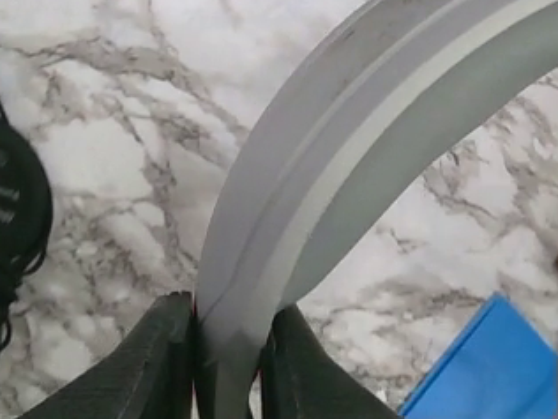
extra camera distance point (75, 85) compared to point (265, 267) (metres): 0.219
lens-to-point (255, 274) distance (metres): 0.122
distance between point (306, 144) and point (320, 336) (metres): 0.271
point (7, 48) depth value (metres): 0.330
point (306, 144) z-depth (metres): 0.118
